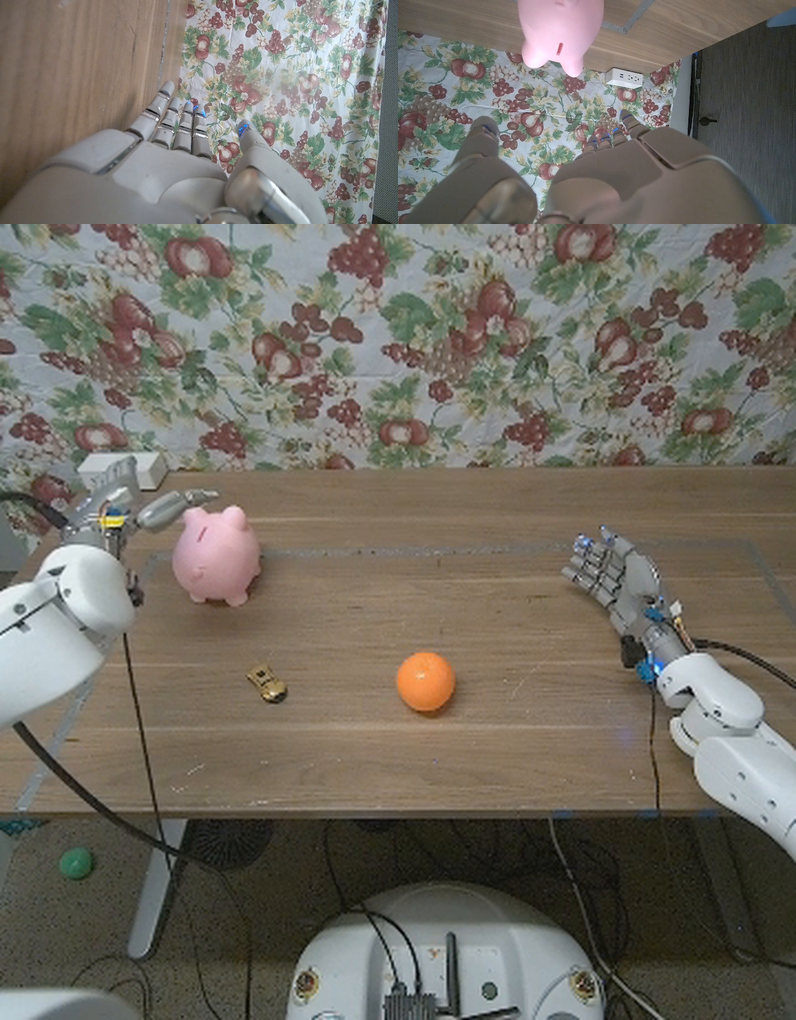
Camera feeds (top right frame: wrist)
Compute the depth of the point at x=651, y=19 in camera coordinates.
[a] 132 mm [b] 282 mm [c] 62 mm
b
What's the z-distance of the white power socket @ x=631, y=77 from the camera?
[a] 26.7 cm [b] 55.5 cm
b
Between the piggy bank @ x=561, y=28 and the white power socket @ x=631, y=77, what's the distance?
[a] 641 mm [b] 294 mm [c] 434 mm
c
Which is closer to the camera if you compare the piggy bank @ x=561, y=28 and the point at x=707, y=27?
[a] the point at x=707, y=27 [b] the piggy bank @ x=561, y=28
b
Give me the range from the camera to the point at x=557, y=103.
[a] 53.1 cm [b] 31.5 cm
a
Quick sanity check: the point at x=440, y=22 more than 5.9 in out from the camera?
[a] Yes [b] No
a
